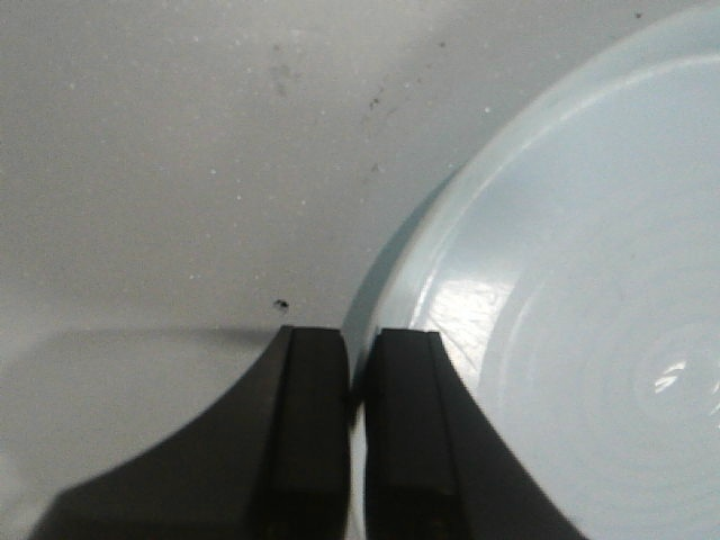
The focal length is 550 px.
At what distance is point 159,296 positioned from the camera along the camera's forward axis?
12.2 centimetres

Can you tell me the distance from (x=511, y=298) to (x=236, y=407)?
7.3 centimetres

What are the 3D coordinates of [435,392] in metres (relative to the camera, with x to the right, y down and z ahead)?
(0.013, 0.025, 0.094)

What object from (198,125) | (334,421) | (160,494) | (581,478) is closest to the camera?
(160,494)

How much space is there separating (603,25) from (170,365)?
121 millimetres

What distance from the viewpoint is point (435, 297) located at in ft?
0.42

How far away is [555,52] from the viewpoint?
0.392 feet

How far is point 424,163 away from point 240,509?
0.08 meters

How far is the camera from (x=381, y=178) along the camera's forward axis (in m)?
0.12

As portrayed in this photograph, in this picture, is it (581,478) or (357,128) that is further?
(581,478)

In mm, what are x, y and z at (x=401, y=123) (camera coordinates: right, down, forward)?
(9, -26, 120)

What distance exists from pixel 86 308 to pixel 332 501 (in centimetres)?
7.6

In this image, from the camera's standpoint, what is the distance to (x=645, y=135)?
0.13 m

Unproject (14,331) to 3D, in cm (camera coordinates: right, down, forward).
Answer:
(-7.5, 1.9, 12.1)

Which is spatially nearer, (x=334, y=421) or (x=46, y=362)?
(x=334, y=421)

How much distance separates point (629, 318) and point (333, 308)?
73 millimetres

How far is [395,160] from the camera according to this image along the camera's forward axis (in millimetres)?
121

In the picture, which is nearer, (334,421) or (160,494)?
(160,494)

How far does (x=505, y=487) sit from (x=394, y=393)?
2.5 cm

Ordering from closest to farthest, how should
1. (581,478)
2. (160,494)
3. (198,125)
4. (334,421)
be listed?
(160,494) < (334,421) < (198,125) < (581,478)

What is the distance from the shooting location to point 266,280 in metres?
0.12

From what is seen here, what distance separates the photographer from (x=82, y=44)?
0.11m

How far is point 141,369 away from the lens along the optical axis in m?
0.13
